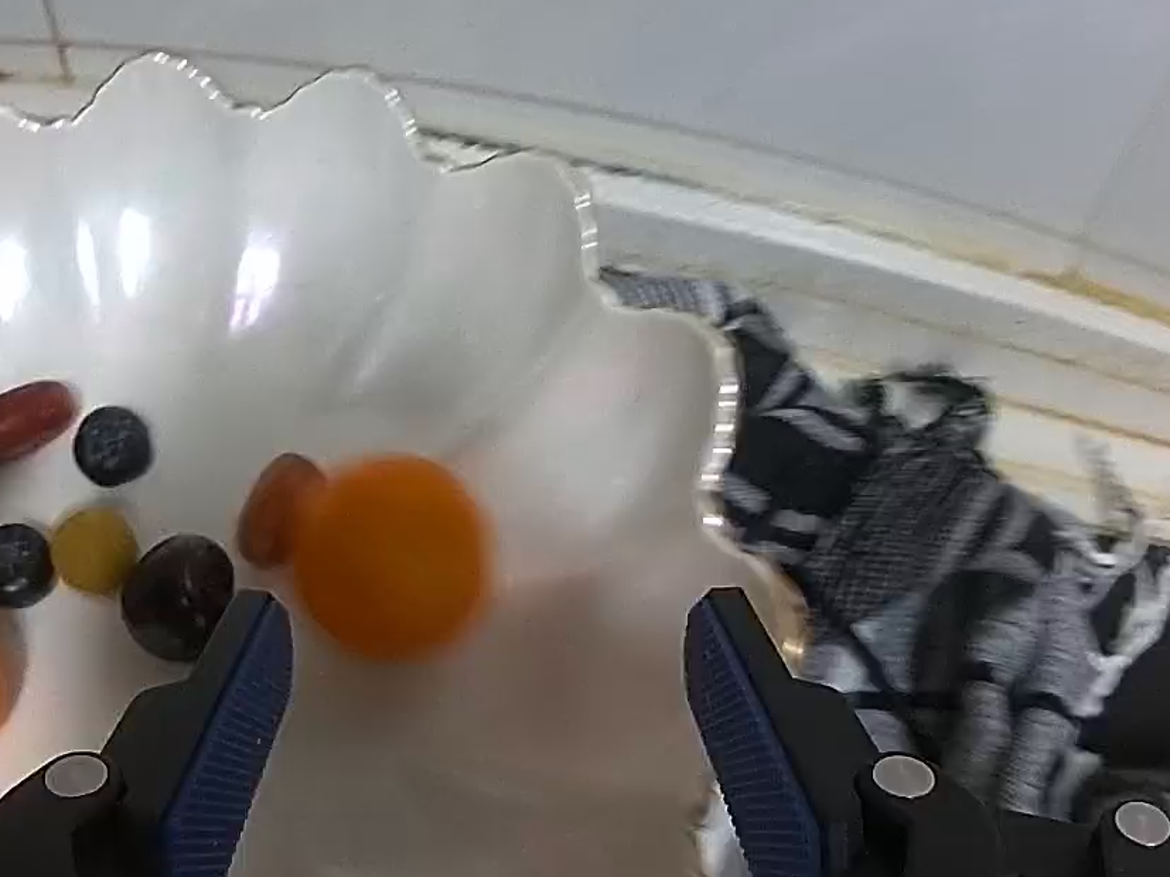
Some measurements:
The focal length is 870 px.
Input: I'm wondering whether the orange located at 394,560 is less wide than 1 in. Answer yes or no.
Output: no
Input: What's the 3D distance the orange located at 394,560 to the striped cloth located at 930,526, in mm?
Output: About 128 mm.
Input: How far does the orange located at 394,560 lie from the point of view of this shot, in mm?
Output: About 183 mm.
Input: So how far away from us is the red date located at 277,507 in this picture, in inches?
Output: It's roughly 8.0 in from the lens.
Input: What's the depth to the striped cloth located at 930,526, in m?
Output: Roughly 0.191 m.
